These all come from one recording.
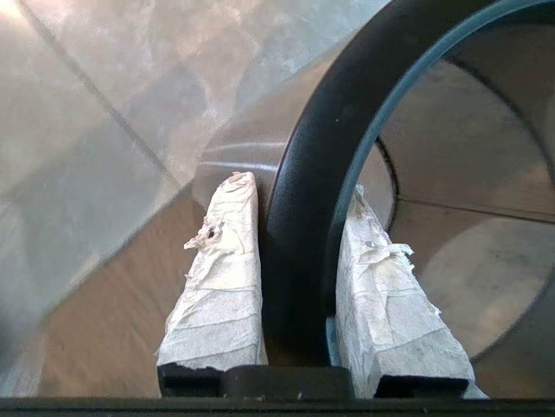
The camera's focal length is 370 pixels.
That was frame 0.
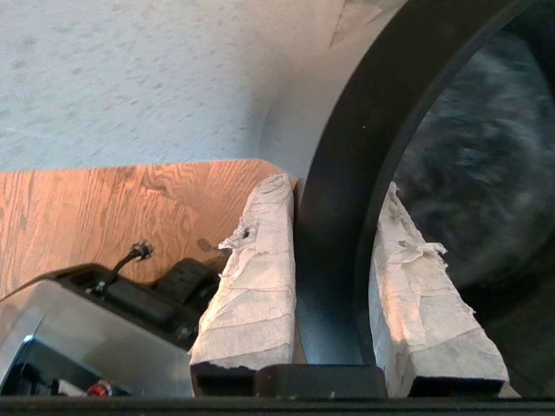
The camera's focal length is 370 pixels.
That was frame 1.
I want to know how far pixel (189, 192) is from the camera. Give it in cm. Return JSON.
{"value_cm": 70.2}
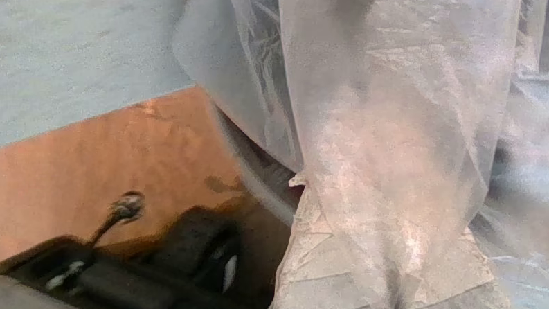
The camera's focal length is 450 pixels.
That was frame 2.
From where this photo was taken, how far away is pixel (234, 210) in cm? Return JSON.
{"value_cm": 64.3}
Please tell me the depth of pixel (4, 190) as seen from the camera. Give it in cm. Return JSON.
{"value_cm": 83.3}
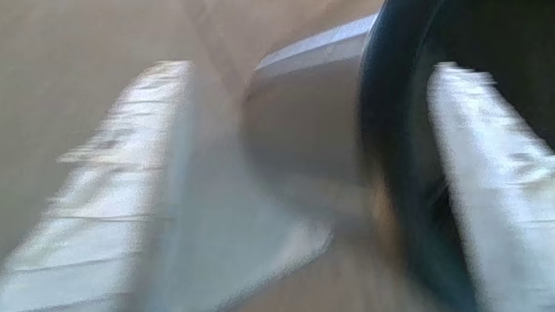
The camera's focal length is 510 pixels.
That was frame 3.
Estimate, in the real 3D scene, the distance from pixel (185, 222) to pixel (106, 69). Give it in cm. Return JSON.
{"value_cm": 16.8}
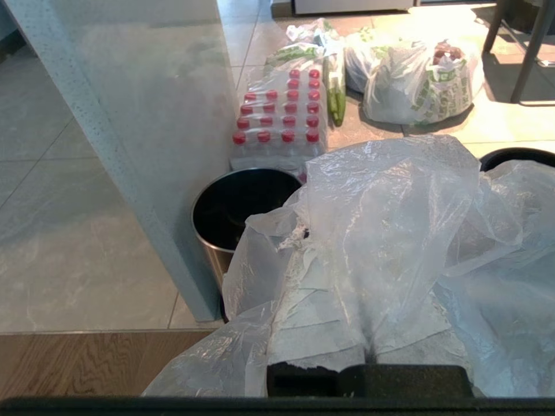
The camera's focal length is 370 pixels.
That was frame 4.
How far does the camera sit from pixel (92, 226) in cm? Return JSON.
{"value_cm": 107.8}
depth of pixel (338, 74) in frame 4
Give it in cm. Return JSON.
{"value_cm": 131.4}
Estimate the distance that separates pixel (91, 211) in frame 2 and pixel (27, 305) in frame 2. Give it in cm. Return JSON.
{"value_cm": 31.7}
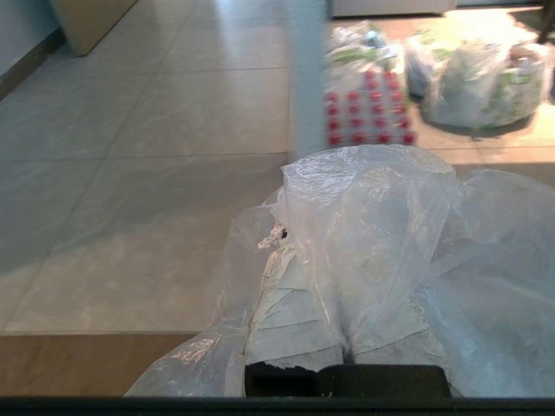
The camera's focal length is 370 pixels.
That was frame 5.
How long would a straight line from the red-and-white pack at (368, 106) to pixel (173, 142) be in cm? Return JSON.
{"value_cm": 67.8}
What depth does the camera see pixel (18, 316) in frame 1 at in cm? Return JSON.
{"value_cm": 51.9}
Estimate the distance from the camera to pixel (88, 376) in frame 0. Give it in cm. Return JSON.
{"value_cm": 50.6}
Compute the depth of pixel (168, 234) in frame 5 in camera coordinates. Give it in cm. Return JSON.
{"value_cm": 100.9}
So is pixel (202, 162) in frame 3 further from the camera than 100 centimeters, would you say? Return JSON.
{"value": false}
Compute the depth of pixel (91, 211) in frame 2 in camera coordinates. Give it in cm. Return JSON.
{"value_cm": 76.8}
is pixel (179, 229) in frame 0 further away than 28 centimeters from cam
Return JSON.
{"value": true}
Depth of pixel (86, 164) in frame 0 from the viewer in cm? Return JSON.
{"value_cm": 51.0}
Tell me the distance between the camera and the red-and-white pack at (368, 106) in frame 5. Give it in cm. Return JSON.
{"value_cm": 101.7}
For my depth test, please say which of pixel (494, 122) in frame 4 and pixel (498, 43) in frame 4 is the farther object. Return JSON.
{"value": "pixel (498, 43) in frame 4"}
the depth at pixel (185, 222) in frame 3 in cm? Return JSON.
{"value_cm": 50.8}
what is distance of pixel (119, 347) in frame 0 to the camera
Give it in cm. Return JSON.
{"value_cm": 52.6}
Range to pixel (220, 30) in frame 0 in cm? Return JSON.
{"value_cm": 61.0}
